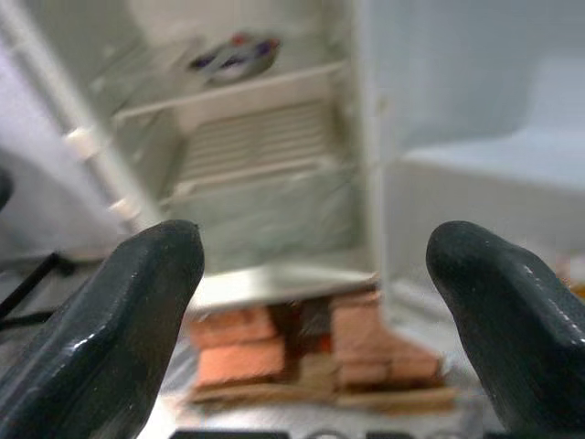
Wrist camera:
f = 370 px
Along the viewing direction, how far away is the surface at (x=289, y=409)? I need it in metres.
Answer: Somewhere near 0.838 metres.
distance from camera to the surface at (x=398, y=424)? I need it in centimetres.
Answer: It's 78.0 centimetres away.
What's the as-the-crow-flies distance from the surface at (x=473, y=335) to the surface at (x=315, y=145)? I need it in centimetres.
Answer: It's about 66.5 centimetres.
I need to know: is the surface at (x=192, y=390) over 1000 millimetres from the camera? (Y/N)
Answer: N
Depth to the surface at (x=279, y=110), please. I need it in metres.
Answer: 0.868 metres.
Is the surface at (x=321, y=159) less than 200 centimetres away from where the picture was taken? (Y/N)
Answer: Y
